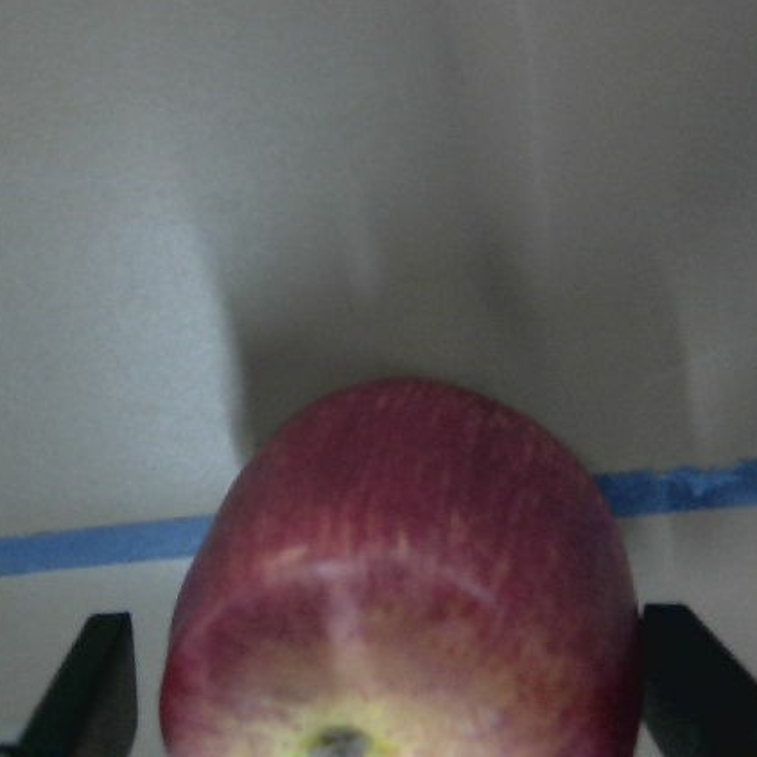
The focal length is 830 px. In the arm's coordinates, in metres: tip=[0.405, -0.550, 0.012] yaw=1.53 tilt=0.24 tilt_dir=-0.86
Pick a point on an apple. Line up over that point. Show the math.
Apple: at (408, 587)
Going straight down, the gripper lands at: (390, 579)
Gap right in the image ~ 0.008 m
Gap up in the image ~ 0.037 m
Image right, in the arm's axes = (cos(yaw), sin(yaw)) = (cos(1.53), sin(1.53)) = (0.041, 0.999)
Image up, in the arm's axes = (-sin(yaw), cos(yaw)) = (-0.999, 0.041)
Move = gap right * image right + gap up * image up = 0.008 * (0.041, 0.999) + 0.037 * (-0.999, 0.041) = (-0.037, 0.010) m
New position = tip + move = (0.405, -0.550) + (-0.037, 0.010) = (0.368, -0.540) m
Distance to move = sqrt((-0.037)**2 + 0.010**2) = 0.038 m
Lined up before moving (within 0.02 m)? 0.038 >= 0.02, so no
